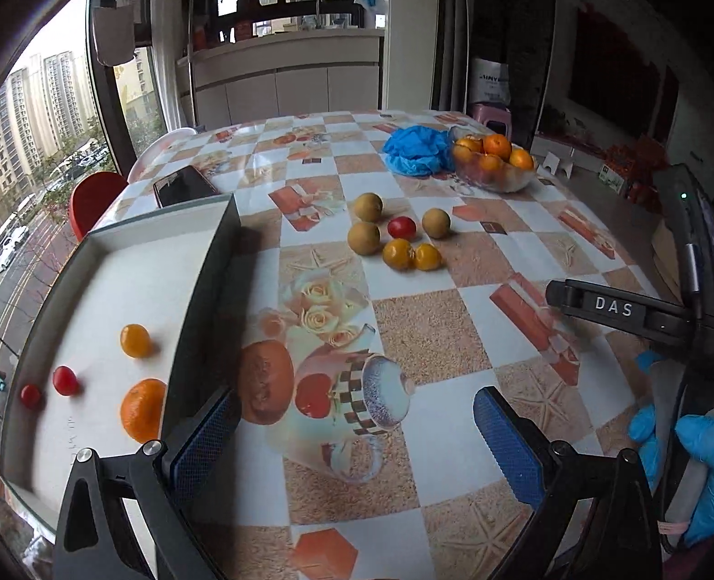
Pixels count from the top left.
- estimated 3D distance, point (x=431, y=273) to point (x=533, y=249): 121 millimetres
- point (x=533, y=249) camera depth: 234 millimetres
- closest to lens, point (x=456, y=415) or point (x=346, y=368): Point (x=456, y=415)
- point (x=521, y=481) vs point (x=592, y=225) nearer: Point (x=521, y=481)
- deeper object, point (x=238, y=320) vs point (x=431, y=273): Point (x=431, y=273)
